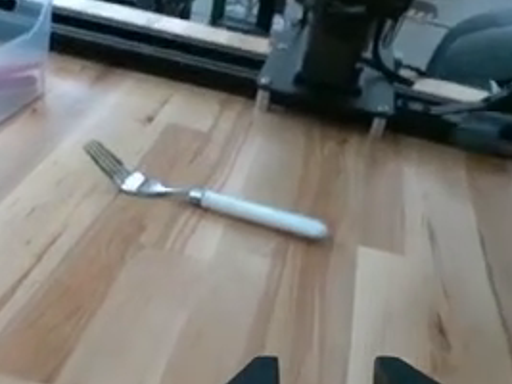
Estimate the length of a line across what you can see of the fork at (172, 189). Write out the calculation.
True size ≈ 16.7 cm
Endpoints: (92, 161), (314, 239)
Size in pixels = √((314 − 92)² + (239 − 161)²) = 235 px
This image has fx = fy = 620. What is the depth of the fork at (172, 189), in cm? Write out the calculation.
Depth = focal length × true size ÷ size in pixels = 620 × 16.7 ÷ 235 = 44.1 cm
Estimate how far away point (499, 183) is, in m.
0.53
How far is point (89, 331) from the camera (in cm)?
30.9
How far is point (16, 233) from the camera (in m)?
0.36
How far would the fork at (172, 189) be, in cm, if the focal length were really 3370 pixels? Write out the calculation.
Depth = focal length × true size ÷ size in pixels = 3370 × 16.7 ÷ 235 = 239.5 cm
